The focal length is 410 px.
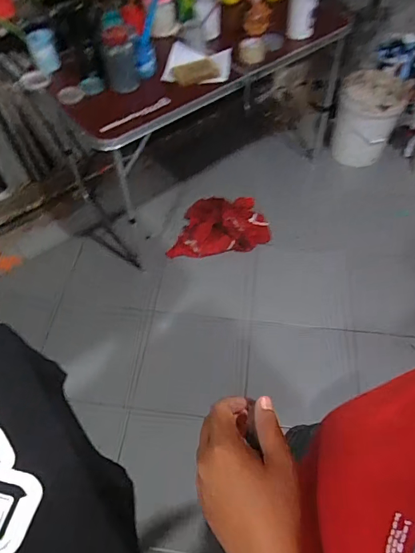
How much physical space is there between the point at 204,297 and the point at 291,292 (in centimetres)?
41.2

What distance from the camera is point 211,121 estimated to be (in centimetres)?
198.5

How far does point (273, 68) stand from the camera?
143.3 centimetres

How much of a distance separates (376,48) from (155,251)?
136.2cm

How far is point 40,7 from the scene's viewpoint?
5.706ft

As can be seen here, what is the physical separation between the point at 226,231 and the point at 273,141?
0.67 metres

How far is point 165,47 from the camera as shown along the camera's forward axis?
4.297 feet

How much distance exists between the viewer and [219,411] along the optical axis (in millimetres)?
346

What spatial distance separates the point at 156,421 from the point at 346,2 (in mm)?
1673

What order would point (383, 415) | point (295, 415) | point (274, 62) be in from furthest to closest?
point (295, 415) > point (274, 62) > point (383, 415)

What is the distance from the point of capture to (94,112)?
4.355 feet

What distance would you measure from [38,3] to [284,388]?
1.90m

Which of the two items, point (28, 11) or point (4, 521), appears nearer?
point (4, 521)

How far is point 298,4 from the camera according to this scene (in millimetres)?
1281

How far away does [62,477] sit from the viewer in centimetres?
48.6

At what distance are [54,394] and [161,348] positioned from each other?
1.16 m

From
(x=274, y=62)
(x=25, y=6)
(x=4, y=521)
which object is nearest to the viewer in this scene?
(x=4, y=521)

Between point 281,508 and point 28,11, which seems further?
point 28,11

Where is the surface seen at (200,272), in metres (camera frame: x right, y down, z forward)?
(-0.032, -0.019, 1.828)

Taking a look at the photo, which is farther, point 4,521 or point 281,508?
point 4,521

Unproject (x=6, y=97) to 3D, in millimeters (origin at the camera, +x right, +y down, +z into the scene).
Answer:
(-816, -725, 1651)

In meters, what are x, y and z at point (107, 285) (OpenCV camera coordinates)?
(-0.438, 0.039, 1.774)

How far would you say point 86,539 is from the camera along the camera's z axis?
468 millimetres
